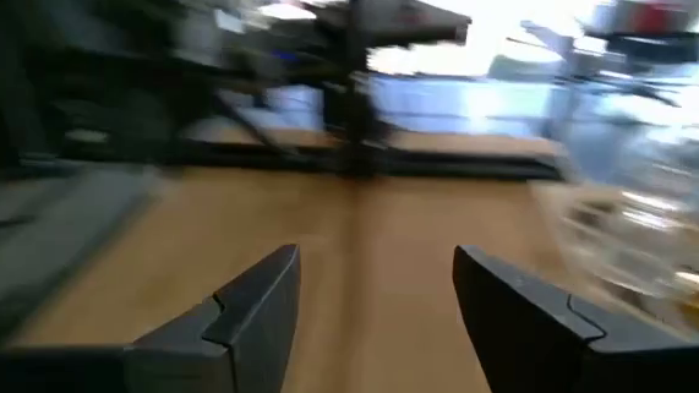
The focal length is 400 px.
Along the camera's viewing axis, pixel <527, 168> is 29.2 inches out.
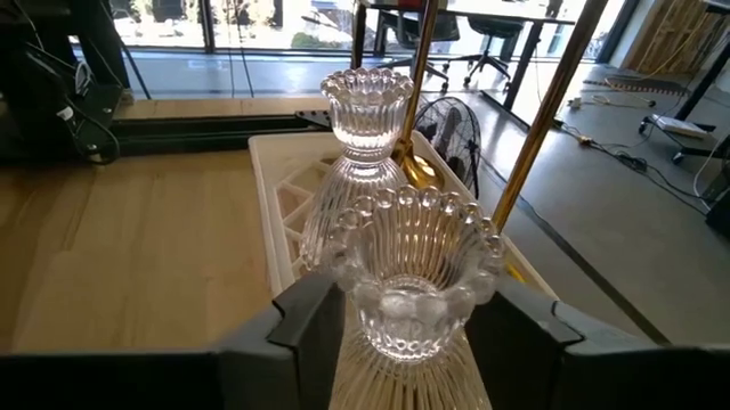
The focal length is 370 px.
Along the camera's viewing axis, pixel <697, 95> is 114.0 inches out.
